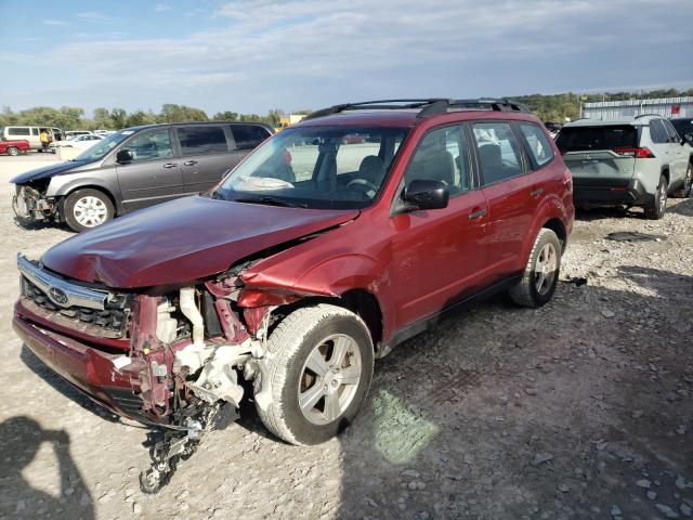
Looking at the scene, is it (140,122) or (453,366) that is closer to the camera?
(453,366)

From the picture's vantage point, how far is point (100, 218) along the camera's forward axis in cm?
925

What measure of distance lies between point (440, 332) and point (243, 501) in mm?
2384

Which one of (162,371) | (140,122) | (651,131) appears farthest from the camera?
(140,122)

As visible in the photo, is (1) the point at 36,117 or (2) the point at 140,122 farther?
(1) the point at 36,117

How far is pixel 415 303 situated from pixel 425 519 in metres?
1.41

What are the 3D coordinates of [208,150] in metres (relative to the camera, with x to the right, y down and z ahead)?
(-2.53, -2.02, 10.02)

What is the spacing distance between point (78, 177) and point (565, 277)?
7.61 meters

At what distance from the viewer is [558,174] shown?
5.10m

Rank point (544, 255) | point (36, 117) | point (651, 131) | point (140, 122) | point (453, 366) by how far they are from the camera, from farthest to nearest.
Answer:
1. point (36, 117)
2. point (140, 122)
3. point (651, 131)
4. point (544, 255)
5. point (453, 366)

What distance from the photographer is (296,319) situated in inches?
113

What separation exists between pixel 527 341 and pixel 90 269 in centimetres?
327

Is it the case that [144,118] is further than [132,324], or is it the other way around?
[144,118]

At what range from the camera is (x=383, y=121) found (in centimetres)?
387

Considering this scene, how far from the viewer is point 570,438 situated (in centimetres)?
310

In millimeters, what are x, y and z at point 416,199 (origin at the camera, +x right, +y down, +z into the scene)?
(429, -370, 3359)

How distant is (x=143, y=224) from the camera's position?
3389 millimetres

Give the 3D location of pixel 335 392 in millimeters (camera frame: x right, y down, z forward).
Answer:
(-65, 757, 3117)

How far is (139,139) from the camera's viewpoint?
31.2 ft

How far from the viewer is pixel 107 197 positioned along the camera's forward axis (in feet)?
30.5

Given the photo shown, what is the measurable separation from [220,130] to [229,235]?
7.84 meters

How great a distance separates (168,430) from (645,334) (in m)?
3.77

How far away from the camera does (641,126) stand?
28.6ft
